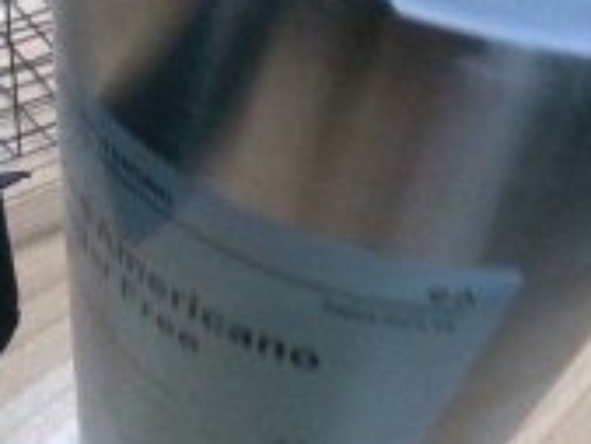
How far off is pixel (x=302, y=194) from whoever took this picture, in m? Depth: 0.069m.
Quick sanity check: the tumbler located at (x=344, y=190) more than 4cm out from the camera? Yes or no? Yes.
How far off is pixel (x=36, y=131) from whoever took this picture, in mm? The camera is 261mm from pixel (x=36, y=131).
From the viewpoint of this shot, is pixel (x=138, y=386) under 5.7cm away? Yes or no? No.
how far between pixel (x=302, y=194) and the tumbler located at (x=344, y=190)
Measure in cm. Approximately 0.4cm.
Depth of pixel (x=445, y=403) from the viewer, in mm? Somewhere near 94mm.
